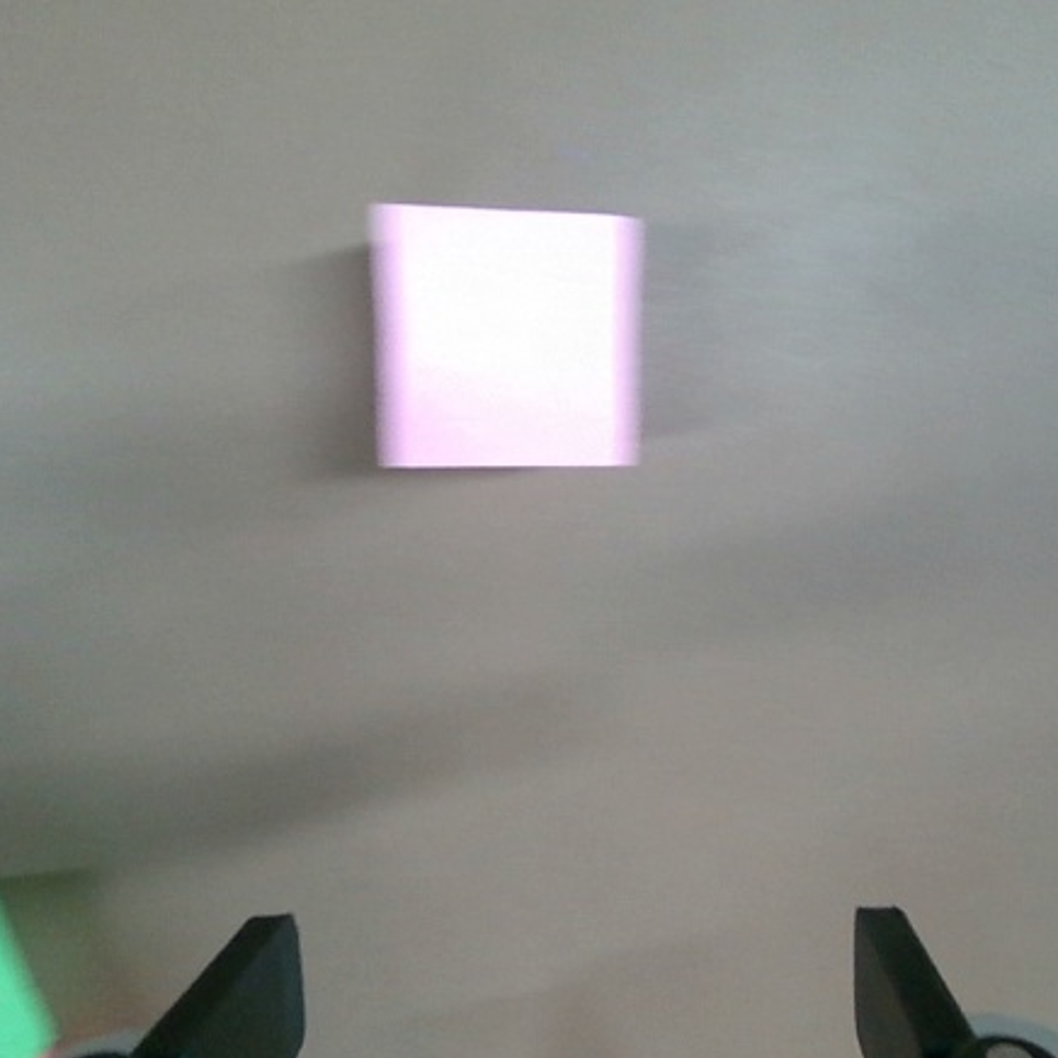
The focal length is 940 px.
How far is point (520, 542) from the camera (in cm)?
30.1
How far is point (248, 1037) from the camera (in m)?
0.128
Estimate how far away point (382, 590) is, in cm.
29.5
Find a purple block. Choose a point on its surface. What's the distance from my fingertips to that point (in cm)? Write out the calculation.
Where the fingertips would meet: pixel (579, 928), depth: about 16.4 cm
Purple block: pixel (508, 309), depth: about 22.8 cm
Forward = object depth - fingertip depth = 22.8 - 16.4 = 6.4 cm
Right of the fingertips: about -2.1 cm
Down from the fingertips: about -12.7 cm
Distance = sqrt(forward^2 + right^2 + down^2) = sqrt(6.4^2 + (-2.1)^2 + (-12.7)^2) = 14.4 cm
